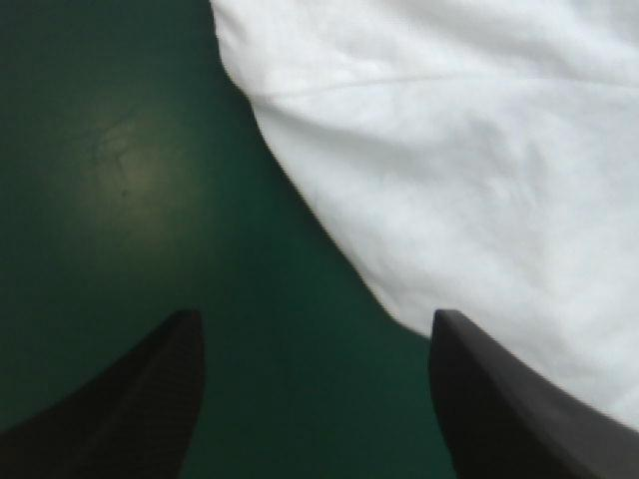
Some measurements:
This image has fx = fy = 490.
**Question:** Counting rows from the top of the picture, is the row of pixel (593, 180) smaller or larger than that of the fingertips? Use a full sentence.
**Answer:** The row number is smaller for pixel (593, 180).

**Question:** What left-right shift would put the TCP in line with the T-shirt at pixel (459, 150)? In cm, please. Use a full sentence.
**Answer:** The side offset from the fingertips to the T-shirt at pixel (459, 150) works out to 4.7 cm right.

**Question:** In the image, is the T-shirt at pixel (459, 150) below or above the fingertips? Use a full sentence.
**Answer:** In the image, the T-shirt at pixel (459, 150) is above the fingertips.

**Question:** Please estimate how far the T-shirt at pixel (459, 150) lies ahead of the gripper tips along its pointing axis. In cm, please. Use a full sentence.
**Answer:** Counting only the direction the gripper points, the T-shirt at pixel (459, 150) is ahead of the jaw tips by 6.0 cm.

